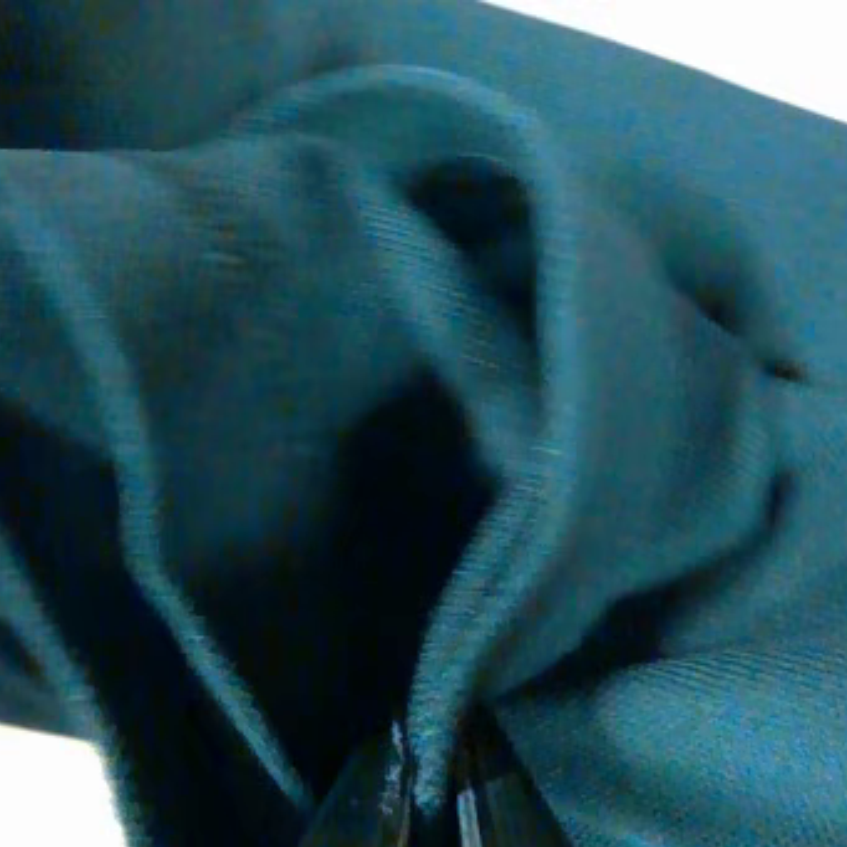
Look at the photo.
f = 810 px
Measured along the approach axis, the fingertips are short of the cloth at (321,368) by 3 centimetres.
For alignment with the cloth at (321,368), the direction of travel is left.
